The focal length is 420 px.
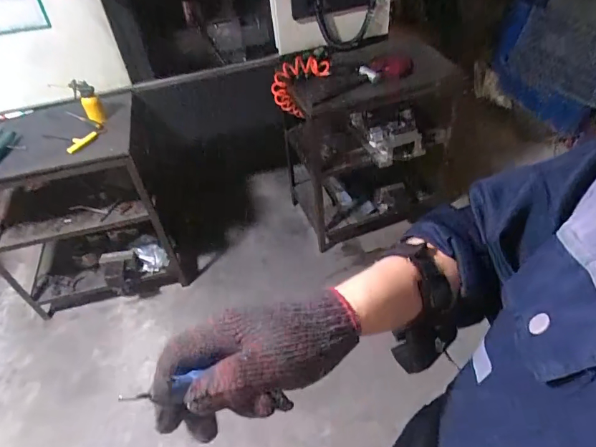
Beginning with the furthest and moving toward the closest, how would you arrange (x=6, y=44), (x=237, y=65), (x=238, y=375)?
(x=237, y=65) → (x=6, y=44) → (x=238, y=375)

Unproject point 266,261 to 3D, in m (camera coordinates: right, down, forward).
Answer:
(-0.162, 0.194, 2.131)

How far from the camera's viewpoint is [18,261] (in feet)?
6.254

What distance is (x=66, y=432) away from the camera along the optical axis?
1.358m

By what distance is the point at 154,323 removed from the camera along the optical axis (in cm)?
174.2

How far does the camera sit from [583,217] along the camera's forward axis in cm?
28.1

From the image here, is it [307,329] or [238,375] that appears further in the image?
[307,329]

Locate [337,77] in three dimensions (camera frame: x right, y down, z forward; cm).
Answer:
(14.8, -54.7, 156.9)

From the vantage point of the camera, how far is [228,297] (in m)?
1.978

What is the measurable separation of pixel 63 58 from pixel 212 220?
92.9cm

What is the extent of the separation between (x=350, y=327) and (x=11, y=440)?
4.864 feet

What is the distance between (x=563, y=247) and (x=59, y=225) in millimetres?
1555

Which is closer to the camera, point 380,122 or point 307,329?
point 307,329

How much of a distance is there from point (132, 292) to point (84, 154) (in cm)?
65.1

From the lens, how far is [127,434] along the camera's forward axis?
4.689ft

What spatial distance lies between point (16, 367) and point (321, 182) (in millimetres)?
1365

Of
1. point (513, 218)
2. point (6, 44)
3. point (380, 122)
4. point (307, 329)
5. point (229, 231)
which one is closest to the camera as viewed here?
point (307, 329)

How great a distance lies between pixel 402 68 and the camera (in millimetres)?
1557

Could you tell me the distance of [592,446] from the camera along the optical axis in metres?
0.213

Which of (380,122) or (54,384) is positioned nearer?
(54,384)

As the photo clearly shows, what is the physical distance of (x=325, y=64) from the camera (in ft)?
5.058

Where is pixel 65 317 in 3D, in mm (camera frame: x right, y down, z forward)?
(-975, 395, 1764)

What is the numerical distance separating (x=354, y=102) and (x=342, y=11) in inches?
12.55
